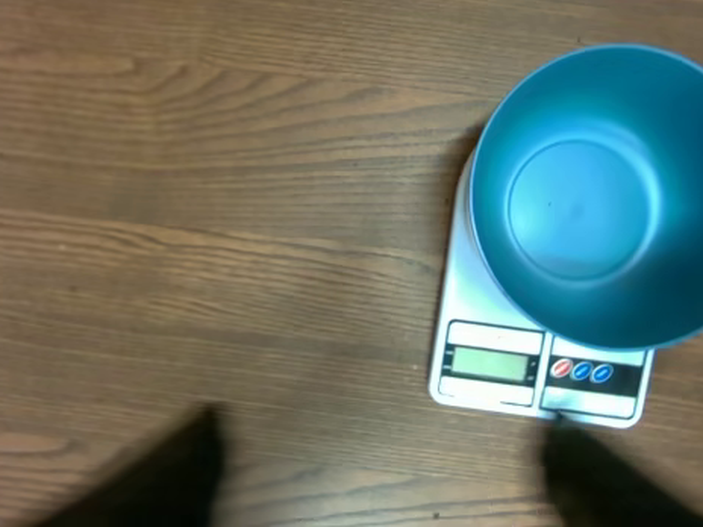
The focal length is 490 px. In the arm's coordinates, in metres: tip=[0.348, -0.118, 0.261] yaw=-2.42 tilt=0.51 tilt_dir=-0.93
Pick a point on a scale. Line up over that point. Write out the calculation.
Scale: at (506, 368)
Spot straight below the gripper: (373, 321)
Offset right in the picture ~ 0.093 m
Offset up in the picture ~ -0.032 m
Picture right, in the arm's axes = (cos(yaw), sin(yaw)) = (cos(-2.42), sin(-2.42)) = (-0.751, -0.661)
Picture up, in the arm's axes = (-sin(yaw), cos(yaw)) = (0.661, -0.751)
Move = offset right * picture right + offset up * picture up = 0.093 * (-0.751, -0.661) + (-0.032) * (0.661, -0.751) = (-0.091, -0.037) m
Target = tip + move = (0.348, -0.118) + (-0.091, -0.037) = (0.257, -0.155) m
Length of the move = sqrt((-0.091)**2 + (-0.037)**2) = 0.098 m
Lined up before moving (within 0.02 m)? 0.098 >= 0.02, so no
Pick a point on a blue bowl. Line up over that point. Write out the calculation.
Blue bowl: at (621, 194)
Spot straight below the gripper: (373, 321)
Offset right in the picture ~ 0.164 m
Offset up in the picture ~ 0.088 m
Picture right, in the arm's axes = (cos(yaw), sin(yaw)) = (cos(-2.42), sin(-2.42)) = (-0.751, -0.661)
Picture up, in the arm's axes = (-sin(yaw), cos(yaw)) = (0.661, -0.751)
Move = offset right * picture right + offset up * picture up = 0.164 * (-0.751, -0.661) + 0.088 * (0.661, -0.751) = (-0.065, -0.174) m
Target = tip + move = (0.348, -0.118) + (-0.065, -0.174) = (0.283, -0.292) m
Length of the move = sqrt((-0.065)**2 + (-0.174)**2) = 0.186 m
Lined up before moving (within 0.02 m)? 0.186 >= 0.02, so no
